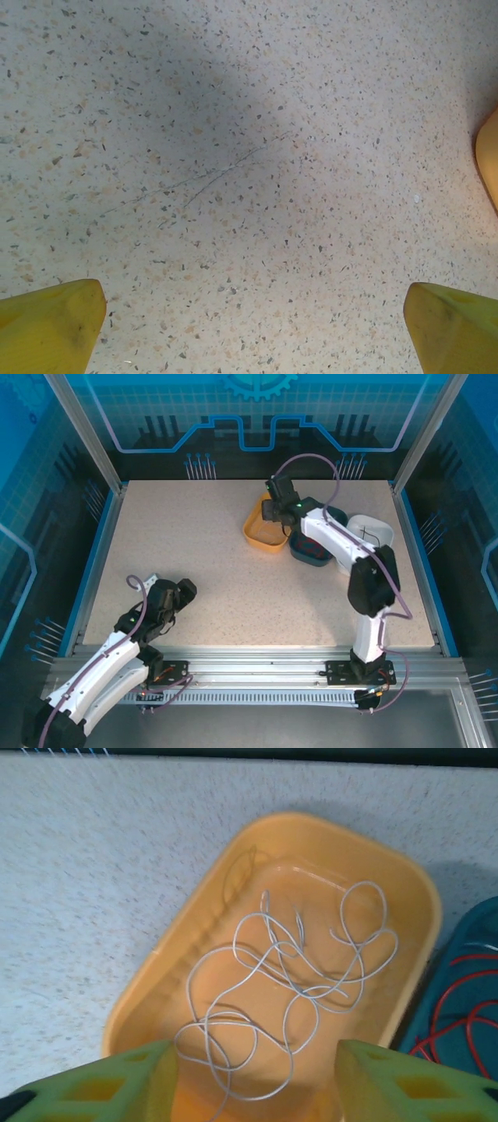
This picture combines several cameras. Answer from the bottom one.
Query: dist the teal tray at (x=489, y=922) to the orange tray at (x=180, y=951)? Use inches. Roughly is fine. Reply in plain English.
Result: approx 9 in
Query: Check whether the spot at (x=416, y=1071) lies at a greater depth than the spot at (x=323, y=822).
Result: No
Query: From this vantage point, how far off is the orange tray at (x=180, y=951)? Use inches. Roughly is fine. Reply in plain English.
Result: Maybe 10 in.
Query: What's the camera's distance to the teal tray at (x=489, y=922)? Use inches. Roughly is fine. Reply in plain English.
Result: Close to 9 in.
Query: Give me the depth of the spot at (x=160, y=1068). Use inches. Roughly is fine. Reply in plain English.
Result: Roughly 3 in from the viewpoint.
